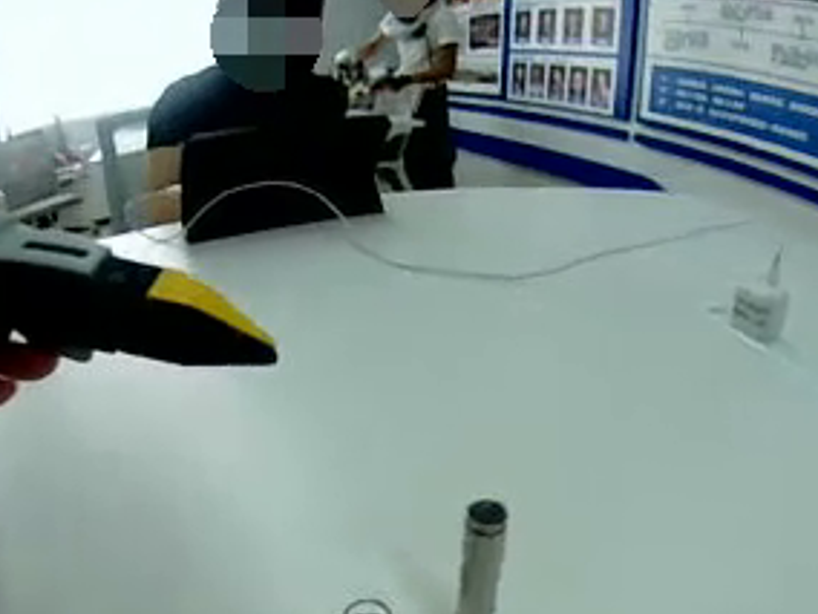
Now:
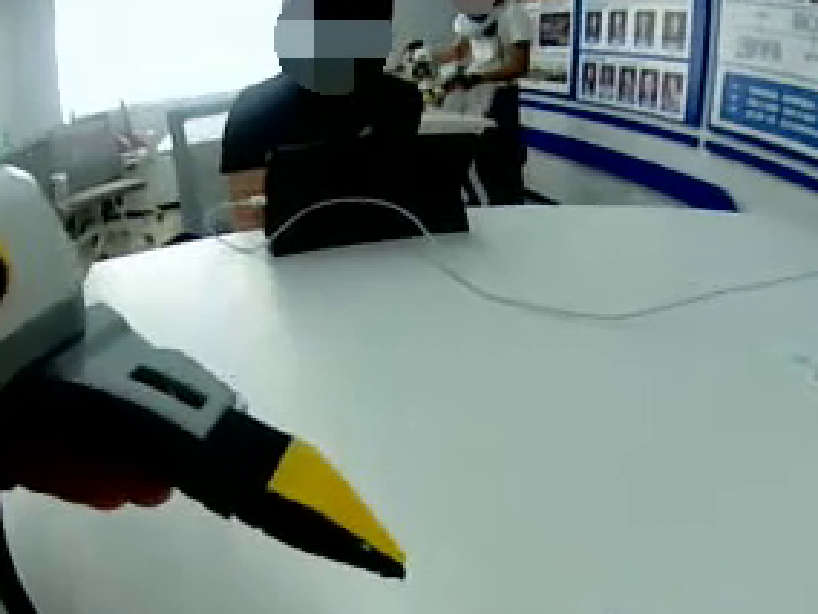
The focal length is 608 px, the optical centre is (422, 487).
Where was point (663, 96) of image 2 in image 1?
[593, 92]
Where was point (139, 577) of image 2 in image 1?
[37, 526]
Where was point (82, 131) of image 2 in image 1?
[18, 147]
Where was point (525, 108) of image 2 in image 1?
[455, 110]
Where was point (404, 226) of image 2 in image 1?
[318, 209]
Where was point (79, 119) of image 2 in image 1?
[15, 136]
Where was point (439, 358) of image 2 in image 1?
[341, 320]
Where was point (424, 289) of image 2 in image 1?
[333, 263]
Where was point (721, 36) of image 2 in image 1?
[649, 29]
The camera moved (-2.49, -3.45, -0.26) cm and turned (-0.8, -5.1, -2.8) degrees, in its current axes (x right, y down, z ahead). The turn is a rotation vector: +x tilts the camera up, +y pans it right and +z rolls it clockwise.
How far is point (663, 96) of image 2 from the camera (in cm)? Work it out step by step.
Same point in image 1: (593, 92)
Lens distortion: too large to triangulate
Estimated depth ~ 249.4 cm
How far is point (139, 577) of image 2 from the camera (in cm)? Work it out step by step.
Same point in image 1: (37, 526)
Lens distortion: too large to triangulate
Estimated depth ~ 25.1 cm
